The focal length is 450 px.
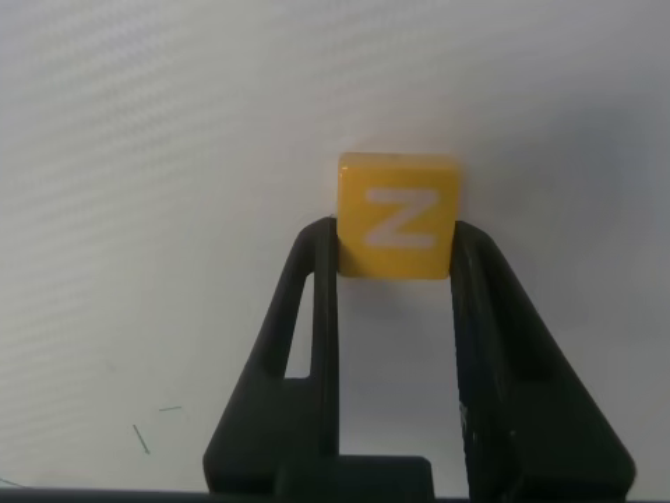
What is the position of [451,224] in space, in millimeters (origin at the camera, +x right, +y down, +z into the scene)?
(30, -7, 115)

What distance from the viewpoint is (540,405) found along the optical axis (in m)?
0.07

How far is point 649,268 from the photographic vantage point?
0.437 ft

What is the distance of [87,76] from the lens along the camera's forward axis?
11.6cm

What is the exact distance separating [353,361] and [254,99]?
0.279 ft

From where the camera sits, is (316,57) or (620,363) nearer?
(316,57)

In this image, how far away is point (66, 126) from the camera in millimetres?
121

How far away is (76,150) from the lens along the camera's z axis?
123 millimetres

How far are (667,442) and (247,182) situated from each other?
0.18 m

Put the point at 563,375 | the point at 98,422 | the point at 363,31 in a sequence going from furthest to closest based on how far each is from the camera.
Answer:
the point at 98,422 > the point at 363,31 > the point at 563,375

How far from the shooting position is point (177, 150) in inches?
4.83

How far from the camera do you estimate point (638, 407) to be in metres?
0.15

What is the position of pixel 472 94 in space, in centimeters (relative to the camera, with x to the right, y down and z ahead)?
(3.6, -4.0, 11.5)

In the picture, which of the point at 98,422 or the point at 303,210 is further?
the point at 98,422

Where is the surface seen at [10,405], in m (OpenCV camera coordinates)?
(-0.110, 0.053, 0.158)

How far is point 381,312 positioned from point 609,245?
0.07 metres

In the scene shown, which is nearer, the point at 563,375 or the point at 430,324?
the point at 563,375

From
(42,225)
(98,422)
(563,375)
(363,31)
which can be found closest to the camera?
(563,375)

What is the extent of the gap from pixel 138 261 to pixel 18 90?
52 mm

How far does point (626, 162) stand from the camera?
12.1 centimetres

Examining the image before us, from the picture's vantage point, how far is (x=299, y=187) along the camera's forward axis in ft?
0.41
